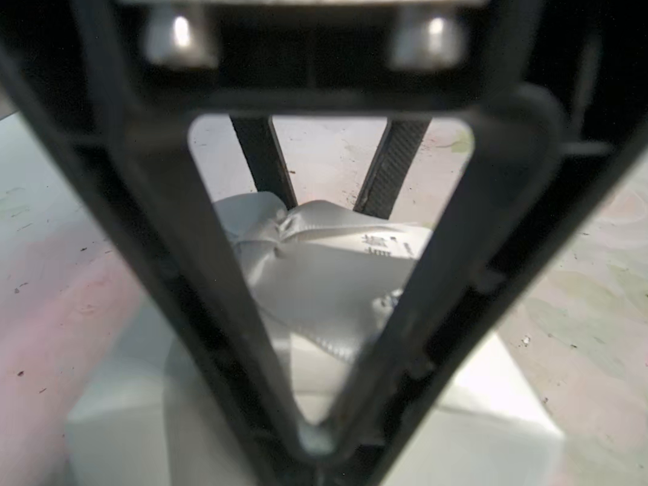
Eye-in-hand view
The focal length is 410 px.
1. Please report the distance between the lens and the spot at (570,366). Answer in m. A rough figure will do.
Close to 0.22 m.
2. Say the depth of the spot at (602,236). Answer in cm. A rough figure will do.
The depth is 28 cm.
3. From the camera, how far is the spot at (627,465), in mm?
The spot at (627,465) sits about 186 mm away.
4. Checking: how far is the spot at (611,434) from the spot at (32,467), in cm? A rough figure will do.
26 cm or so.
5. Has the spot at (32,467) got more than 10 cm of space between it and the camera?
Yep.
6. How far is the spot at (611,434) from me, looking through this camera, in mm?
194 mm from the camera.
